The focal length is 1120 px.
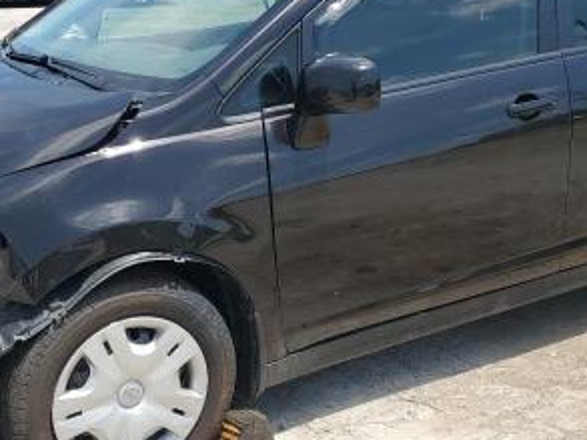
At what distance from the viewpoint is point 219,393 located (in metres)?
3.55

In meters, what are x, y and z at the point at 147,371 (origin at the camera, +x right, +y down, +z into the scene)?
(-0.44, 0.46, 3.37)

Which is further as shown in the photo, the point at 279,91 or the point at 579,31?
the point at 579,31

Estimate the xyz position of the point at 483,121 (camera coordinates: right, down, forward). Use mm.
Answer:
(668, -348, 3972)

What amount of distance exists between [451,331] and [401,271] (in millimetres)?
1023

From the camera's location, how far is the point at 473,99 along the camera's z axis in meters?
3.96

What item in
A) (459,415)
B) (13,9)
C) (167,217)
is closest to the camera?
(167,217)

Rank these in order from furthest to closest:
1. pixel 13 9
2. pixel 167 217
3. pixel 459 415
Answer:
pixel 13 9 → pixel 459 415 → pixel 167 217

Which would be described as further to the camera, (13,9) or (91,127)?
(13,9)

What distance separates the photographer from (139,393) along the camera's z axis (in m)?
3.37

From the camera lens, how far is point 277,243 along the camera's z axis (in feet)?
11.6

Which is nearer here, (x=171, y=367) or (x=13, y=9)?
(x=171, y=367)

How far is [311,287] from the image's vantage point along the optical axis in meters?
3.67

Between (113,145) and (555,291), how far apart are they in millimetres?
1981

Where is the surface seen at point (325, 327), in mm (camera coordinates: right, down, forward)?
(107, 359, 3761)

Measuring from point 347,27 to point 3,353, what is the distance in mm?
1540

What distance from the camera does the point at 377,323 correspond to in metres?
3.89

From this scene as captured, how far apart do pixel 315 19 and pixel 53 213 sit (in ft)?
3.60

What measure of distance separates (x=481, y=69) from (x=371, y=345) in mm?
1057

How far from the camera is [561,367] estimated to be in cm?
447

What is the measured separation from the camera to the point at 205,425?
11.6 ft

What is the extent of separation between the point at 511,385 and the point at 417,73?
4.15 feet

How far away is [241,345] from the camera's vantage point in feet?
12.0
